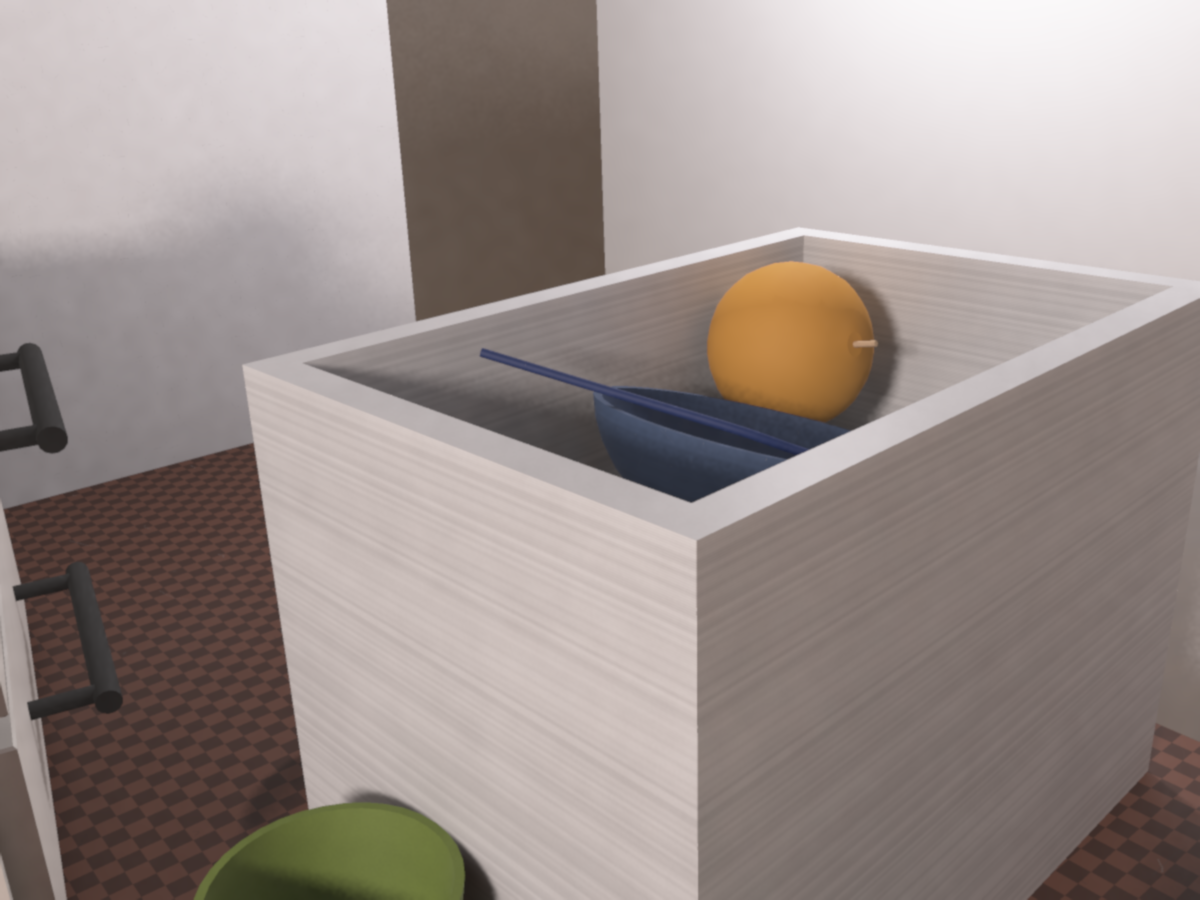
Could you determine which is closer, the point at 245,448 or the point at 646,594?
the point at 646,594

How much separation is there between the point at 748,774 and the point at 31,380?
14.58 inches

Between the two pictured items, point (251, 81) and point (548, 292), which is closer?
point (548, 292)

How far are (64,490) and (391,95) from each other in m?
0.401

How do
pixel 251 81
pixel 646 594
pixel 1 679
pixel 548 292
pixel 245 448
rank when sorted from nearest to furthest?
pixel 646 594, pixel 1 679, pixel 548 292, pixel 251 81, pixel 245 448

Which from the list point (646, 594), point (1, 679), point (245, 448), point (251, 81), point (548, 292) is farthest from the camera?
point (245, 448)

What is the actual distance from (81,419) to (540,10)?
2.192 meters

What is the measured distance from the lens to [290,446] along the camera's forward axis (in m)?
0.377

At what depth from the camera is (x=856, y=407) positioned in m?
0.564

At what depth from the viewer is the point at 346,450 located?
1.150ft

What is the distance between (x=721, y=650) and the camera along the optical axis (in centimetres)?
26.6

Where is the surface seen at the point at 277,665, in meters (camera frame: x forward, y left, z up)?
(0.629, 0.173, -0.116)

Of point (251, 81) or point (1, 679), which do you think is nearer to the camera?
point (1, 679)

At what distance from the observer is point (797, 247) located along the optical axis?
55.8cm

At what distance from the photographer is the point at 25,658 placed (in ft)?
1.808

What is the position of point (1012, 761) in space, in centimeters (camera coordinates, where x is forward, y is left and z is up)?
(40.6, -14.3, -10.8)

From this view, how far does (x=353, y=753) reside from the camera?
406 millimetres

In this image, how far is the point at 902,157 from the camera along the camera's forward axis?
2.859 ft

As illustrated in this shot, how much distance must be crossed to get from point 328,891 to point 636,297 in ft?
0.839

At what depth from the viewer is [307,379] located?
1.207 ft

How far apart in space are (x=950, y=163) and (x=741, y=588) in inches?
26.01

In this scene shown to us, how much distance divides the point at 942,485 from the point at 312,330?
73.0 centimetres

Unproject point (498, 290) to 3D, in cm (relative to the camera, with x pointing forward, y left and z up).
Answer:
(296.5, 25.7, 40.4)
